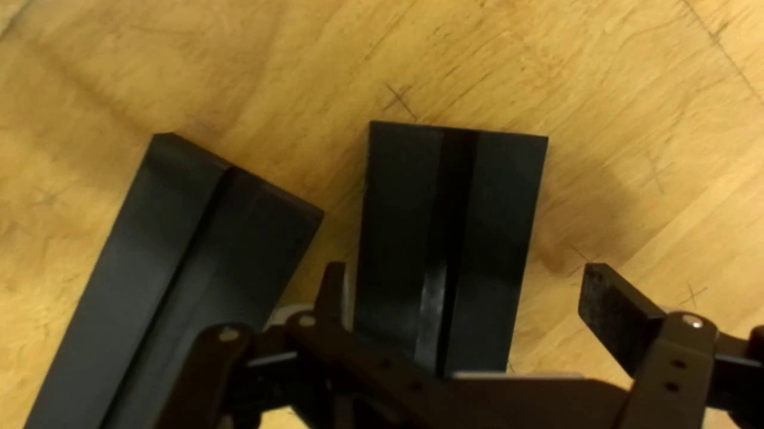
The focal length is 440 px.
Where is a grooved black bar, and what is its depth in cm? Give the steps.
Location: (452, 177)
Edges: (361, 244), (525, 259)
Apparent size = √((525 − 361)² + (259 − 244)²) = 165 px
Real size ≈ 6.4 cm
Depth = focal length × real size ÷ apparent size = 440 × 6.4 ÷ 165 = 17.1 cm
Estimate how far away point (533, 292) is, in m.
0.19
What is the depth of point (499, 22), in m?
0.16
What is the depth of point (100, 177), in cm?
16.3
